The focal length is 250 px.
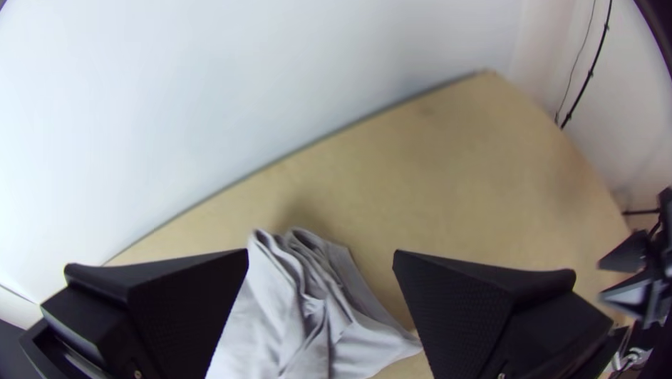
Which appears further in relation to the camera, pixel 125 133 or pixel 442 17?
pixel 442 17

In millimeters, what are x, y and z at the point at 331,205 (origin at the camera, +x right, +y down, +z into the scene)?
(-7, 23, 366)

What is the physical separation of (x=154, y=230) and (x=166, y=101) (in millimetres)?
261

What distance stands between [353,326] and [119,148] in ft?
1.33

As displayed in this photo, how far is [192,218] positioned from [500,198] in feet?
1.72

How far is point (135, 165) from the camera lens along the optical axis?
0.29 m

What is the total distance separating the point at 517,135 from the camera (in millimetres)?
392

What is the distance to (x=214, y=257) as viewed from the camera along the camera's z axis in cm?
7.5

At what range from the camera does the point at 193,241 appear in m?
0.36

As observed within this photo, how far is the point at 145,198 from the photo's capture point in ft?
1.11

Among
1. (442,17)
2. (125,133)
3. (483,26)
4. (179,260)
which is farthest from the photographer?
(483,26)

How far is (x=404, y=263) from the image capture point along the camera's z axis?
98mm

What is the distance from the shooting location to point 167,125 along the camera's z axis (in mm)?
282

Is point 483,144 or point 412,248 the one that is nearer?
point 412,248

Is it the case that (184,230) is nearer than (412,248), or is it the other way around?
(412,248)

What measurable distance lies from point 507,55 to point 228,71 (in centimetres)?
82.5

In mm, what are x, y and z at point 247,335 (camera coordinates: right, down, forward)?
(-116, 197, 273)

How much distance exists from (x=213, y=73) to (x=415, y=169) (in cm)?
33.0

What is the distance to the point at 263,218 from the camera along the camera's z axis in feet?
1.20

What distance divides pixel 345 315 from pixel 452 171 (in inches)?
10.72

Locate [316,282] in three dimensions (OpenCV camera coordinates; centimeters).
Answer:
(-2.4, 11.6, 29.3)

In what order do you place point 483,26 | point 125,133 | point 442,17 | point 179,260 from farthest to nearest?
point 483,26, point 442,17, point 125,133, point 179,260

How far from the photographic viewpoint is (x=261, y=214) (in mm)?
370
